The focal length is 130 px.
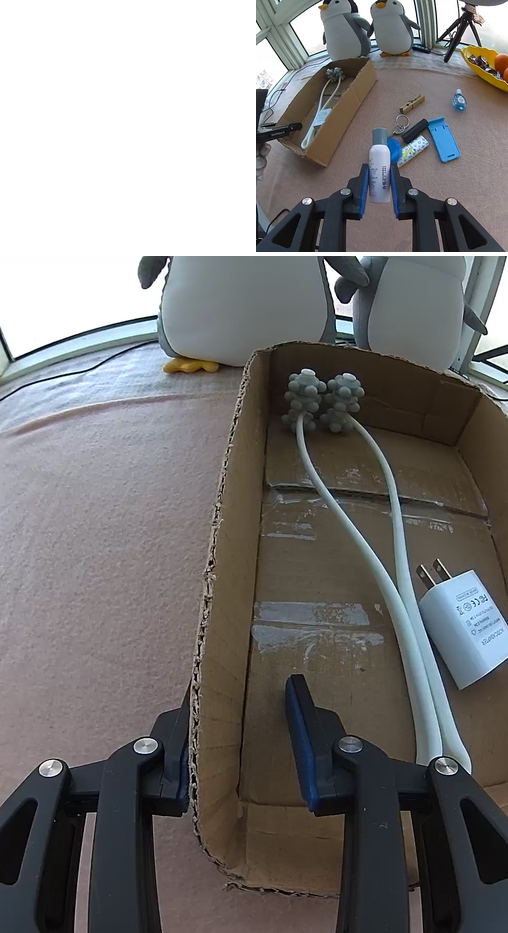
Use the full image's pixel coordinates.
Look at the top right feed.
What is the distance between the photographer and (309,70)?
52.1 centimetres

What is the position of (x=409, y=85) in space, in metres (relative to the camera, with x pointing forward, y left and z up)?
(0.286, -0.065, 0.095)

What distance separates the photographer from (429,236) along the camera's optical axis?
0.126ft

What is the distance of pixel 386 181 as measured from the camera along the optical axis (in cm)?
10.0

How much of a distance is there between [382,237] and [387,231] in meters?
0.014

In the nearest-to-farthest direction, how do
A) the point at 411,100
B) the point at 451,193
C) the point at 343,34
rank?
1. the point at 451,193
2. the point at 411,100
3. the point at 343,34

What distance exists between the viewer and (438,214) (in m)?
0.058

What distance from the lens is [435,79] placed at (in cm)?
28.3

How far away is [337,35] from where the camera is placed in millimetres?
341

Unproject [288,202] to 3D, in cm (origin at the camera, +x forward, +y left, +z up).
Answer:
(18.5, 20.7, -16.3)

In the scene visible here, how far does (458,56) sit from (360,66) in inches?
13.06

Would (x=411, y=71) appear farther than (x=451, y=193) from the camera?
Yes

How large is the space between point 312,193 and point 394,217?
15.5 cm

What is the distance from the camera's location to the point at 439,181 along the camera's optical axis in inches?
6.47

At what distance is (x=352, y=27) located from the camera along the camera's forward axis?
0.326 metres

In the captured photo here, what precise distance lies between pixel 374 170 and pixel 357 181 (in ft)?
0.067

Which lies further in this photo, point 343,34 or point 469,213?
point 343,34
